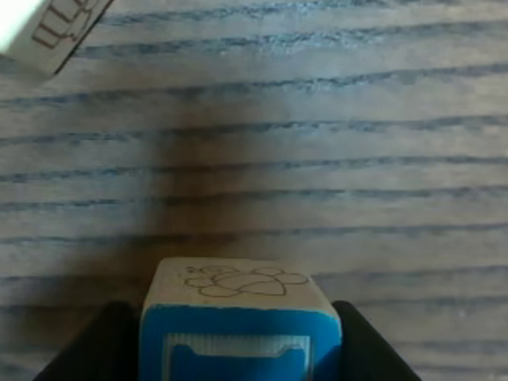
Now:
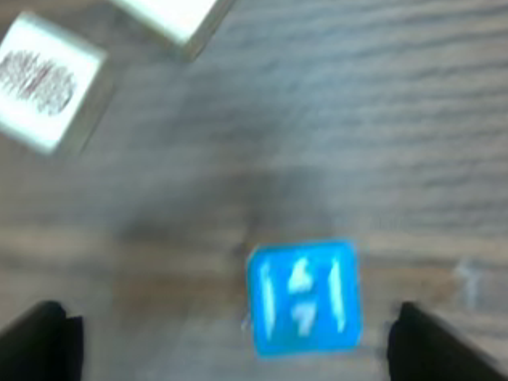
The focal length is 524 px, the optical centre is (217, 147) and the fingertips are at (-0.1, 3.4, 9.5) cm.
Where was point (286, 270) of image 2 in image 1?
out of view
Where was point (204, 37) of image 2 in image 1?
[74, 29]
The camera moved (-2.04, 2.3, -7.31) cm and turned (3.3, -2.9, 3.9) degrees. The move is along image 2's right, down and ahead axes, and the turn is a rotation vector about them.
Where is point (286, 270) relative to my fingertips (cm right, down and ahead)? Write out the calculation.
In image 1: out of view, so can't triangulate
Estimated depth ≈ 14.7 cm
Right of the camera = (x - centre x) × depth / focal length = (286 - 217) × 14.7 / 524 = 1.9 cm
Down from the camera = (y - centre y) × depth / focal length = (270 - 147) × 14.7 / 524 = 3.5 cm
From the fingertips = (right, down, depth) - fingertips = (1.9, 3.5, 14.7) - (-0.1, 3.4, 9.5) = (2.0, 0.1, 5.2) cm
Would the fingertips close on that exact spot? no
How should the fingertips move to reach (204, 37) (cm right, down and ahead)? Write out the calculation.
In image 1: (74, 29)
Lens distortion: small
Without the rotation = (74, 29) rotated by (-3.3, 2.9, -3.9) degrees = (97, 70)
Shift in x = 97 - 204 = -107 px
Pixels from centre = 97 - 217 = -120 px
Depth = (focal length × move right - pixels from centre × move ahead) / shift = (524 × (-2.04) - (-120) × (-7.31)) / (-107) = (-1068.96 - 877.2) / (-107) = -1946.16 / (-107) = 18.2 cm
Right of the camera = (x - centre x) × depth / focal length = (204 - 217) × 18.2 / 524 = -0.5 cm
Down from the camera = (y - centre y) × depth / focal length = (37 - 147) × 18.2 / 524 = -3.8 cm
From the fingertips = (right, down, depth) - fingertips = (-0.5, -3.8, 18.2) - (-0.1, 3.4, 9.5) = (-0.4, -7.2, 8.7) cm
Would the fingertips close on that exact spot? no
